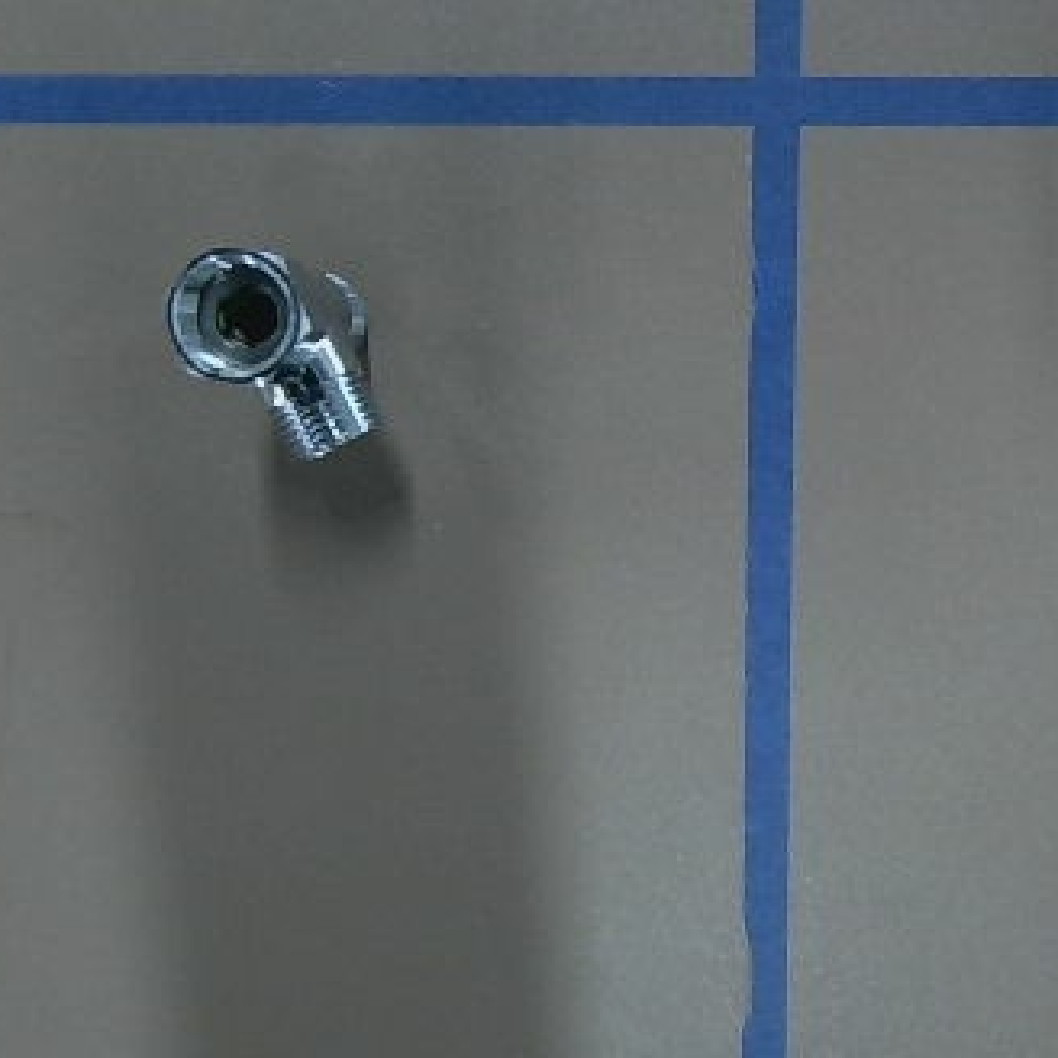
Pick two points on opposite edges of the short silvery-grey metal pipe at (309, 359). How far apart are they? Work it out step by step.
Real span ≈ 4.4 cm
Edge pixels: (191, 266), (376, 412)
Span in pixels = sqrt((376 - 191)^2 + (412 - 266)^2) = 236 px
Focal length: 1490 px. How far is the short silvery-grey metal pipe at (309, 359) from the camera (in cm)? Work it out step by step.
Distance = focal length * real span / span in pixels = 1490 * 4.4 / 236 = 27.8 cm
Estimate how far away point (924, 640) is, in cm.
32.9
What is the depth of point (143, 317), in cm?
32.3
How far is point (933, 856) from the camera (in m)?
0.33
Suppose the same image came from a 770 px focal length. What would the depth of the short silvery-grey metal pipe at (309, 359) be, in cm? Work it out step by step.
Distance = focal length * real span / span in pixels = 770 * 4.4 / 236 = 14.4 cm
